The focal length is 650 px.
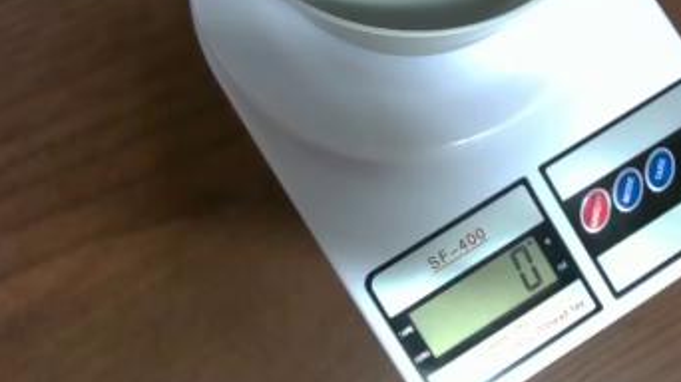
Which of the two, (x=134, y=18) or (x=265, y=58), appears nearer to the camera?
(x=265, y=58)

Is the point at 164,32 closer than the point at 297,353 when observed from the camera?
No

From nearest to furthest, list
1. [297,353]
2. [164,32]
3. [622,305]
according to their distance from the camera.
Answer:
[622,305]
[297,353]
[164,32]

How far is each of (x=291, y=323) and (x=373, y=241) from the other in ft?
0.154

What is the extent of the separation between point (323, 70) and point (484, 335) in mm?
105

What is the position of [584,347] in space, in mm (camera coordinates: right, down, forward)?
(91, 59, 229)

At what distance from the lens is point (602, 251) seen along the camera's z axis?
0.219 m

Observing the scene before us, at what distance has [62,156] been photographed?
261mm

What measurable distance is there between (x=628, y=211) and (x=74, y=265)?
0.665 ft

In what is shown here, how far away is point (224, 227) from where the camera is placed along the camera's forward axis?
0.251m

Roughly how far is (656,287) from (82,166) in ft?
0.710

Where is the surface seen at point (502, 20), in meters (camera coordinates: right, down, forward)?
(0.042, -0.044, 0.167)

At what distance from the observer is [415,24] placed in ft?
0.706

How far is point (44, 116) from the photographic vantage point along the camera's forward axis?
0.264 m

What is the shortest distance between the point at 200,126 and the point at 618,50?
0.158 meters

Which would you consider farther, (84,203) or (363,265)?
(84,203)

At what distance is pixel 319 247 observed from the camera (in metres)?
0.246

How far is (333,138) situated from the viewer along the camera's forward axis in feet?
0.715

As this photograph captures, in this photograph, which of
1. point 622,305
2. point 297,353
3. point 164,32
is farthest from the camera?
point 164,32

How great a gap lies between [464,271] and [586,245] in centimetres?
4.5

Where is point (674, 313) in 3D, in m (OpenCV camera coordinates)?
(0.127, 0.046, 0.228)

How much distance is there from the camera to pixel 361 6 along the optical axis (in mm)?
218

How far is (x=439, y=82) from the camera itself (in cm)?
21.4
